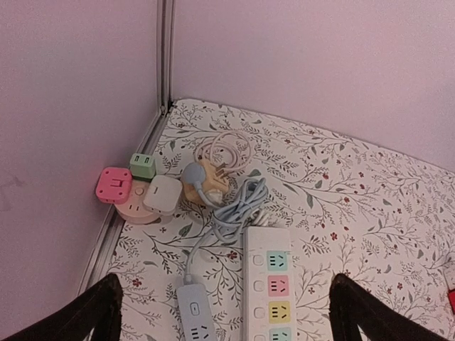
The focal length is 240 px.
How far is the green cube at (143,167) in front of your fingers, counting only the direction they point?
Roughly 29.0 cm.

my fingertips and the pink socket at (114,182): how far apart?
Looks like 34.9 cm.

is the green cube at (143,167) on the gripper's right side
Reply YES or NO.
NO

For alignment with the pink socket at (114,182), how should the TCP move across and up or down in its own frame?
Move 19.0 cm left and 9.9 cm down.

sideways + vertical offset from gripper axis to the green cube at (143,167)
Go 13.7 cm left and 7.6 cm down.

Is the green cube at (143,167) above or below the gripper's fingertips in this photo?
In the photo, the green cube at (143,167) is above the gripper's fingertips.

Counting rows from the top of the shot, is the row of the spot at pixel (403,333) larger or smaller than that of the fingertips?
The row number is larger for the spot at pixel (403,333).

